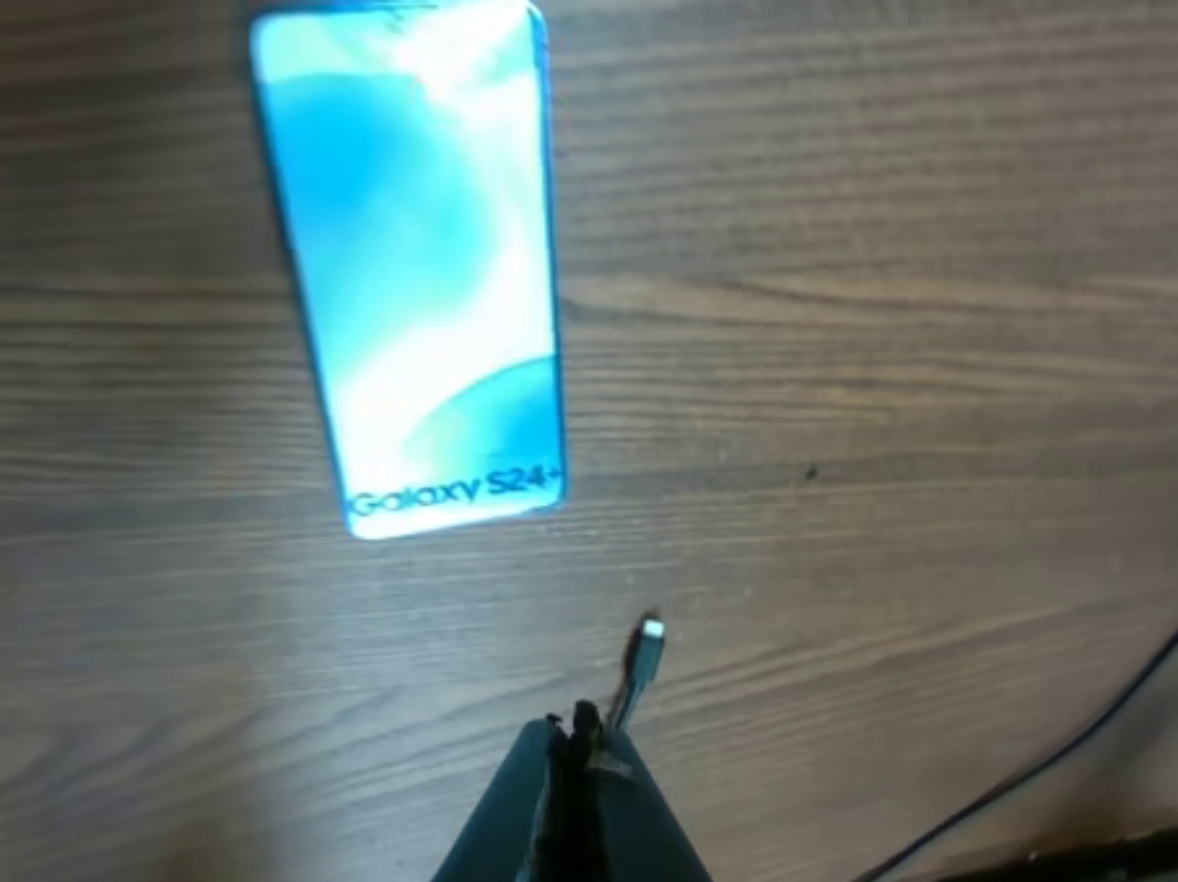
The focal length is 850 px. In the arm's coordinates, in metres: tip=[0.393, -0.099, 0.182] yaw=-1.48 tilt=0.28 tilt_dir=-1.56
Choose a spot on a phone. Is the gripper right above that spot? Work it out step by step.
Phone: at (411, 260)
Where the gripper would land: (415, 311)
Error right in the image ≈ -0.001 m
Error up in the image ≈ 0.015 m
Image right, in the arm's axes = (cos(yaw), sin(yaw)) = (cos(-1.48), sin(-1.48)) = (0.091, -0.996)
Image up, in the arm's axes = (-sin(yaw), cos(yaw)) = (0.996, 0.091)
Move = error right · image right + error up · image up = -0.001 · (0.091, -0.996) + 0.015 · (0.996, 0.091) = (0.015, 0.002) m
New position = tip + move = (0.393, -0.099) + (0.015, 0.002) = (0.408, -0.097) m
Length of the move = √(0.015² + 0.002²) = 0.015 m
Lined up (within 0.02 m)? 0.015 < 0.02, so yes
